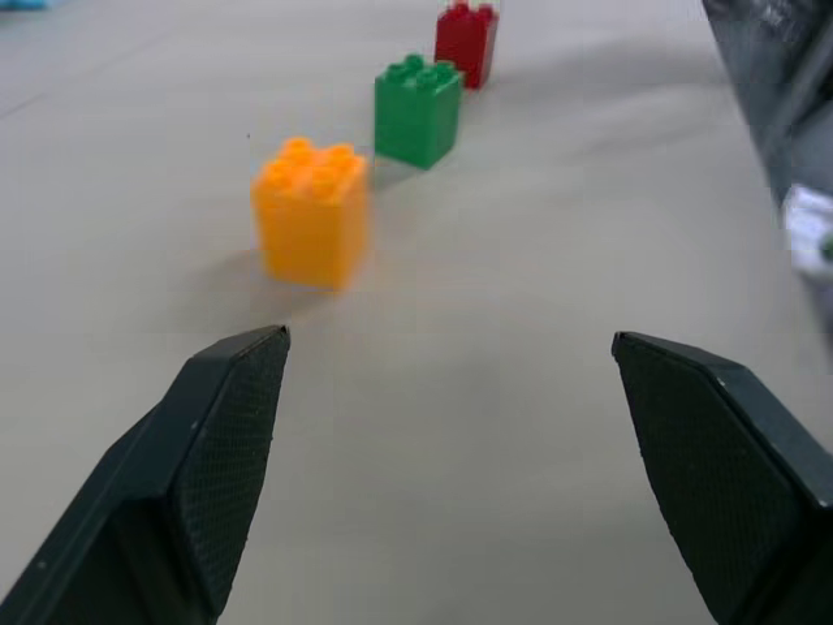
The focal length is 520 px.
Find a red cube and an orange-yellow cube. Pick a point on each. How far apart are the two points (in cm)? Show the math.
Red cube: at (466, 29), depth ~ 30.5 cm
Orange-yellow cube: at (307, 192), depth ~ 16.8 cm
Difference across the image ~ 14.7 cm
Depth difference = 30.5 - 16.8 = 13.7 cm
Straight-line distance = sqrt(difference across the image**2 + depth difference**2) = sqrt(14.7**2 + 13.7**2) = 20.1 cm
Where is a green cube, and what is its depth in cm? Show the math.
Pixel: (418, 94)
Edge pixels: (408, 162), (422, 59)
Size in the image = sqrt((422 - 408)**2 + (162 - 59)**2) = 104 px
Real size ~ 5.1 cm
Distance = focal length * real size / size in the image = 520 * 5.1 / 104 = 25.5 cm
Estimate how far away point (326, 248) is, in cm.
17.7
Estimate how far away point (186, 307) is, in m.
0.176
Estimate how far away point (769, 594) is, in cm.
6.0
